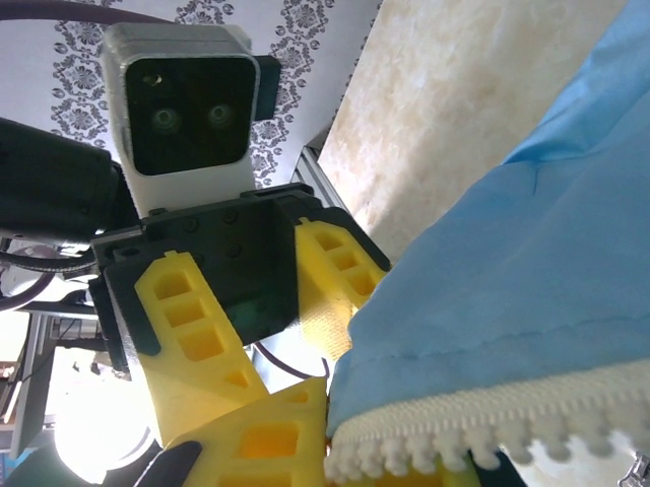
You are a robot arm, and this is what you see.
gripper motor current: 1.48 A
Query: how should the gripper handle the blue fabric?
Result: gently, without snagging or tugging it
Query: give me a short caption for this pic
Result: yellow robot gripper beside blue zippered fabric
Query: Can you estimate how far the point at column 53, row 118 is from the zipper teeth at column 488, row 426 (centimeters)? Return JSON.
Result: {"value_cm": 68.4}
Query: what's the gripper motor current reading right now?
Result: the gripper motor current is 1.48 A.
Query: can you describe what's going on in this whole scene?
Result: yellow gripper fingers with cutouts are right by a piece of light blue fabric that has a cream trim with chunky teeth along its edge. a boxy camera-like device with a dark front sits on a black mount behind them. in the background there's a wall with a dark floral pattern, a beige marbled surface and a bright light.
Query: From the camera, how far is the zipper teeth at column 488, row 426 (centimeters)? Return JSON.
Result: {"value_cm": 4.7}
